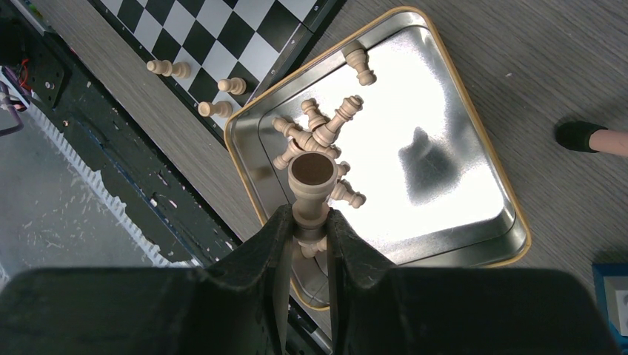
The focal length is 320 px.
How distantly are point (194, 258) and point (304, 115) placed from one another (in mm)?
232

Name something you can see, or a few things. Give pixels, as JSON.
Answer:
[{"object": "tin", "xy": [511, 214]}]

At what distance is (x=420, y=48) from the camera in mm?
249

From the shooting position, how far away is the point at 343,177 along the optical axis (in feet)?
0.969

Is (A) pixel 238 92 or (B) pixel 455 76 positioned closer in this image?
(B) pixel 455 76

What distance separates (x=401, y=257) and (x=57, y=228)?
1.752 ft

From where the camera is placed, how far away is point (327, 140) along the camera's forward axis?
281 millimetres

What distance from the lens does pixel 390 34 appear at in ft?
0.833

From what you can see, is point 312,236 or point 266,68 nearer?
point 312,236

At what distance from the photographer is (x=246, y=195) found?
1.148 ft

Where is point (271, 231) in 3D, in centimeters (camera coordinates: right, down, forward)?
(-1.5, 1.8, 11.0)

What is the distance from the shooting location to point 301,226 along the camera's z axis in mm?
138

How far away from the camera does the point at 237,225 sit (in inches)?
14.30

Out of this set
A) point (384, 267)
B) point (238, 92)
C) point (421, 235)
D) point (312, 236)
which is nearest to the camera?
point (384, 267)

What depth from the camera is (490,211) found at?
25.3cm

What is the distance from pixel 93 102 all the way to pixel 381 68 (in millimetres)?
382

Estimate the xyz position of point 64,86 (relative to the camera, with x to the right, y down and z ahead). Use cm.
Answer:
(-34.2, -12.6, 43.0)

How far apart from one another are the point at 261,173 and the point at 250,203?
59 mm
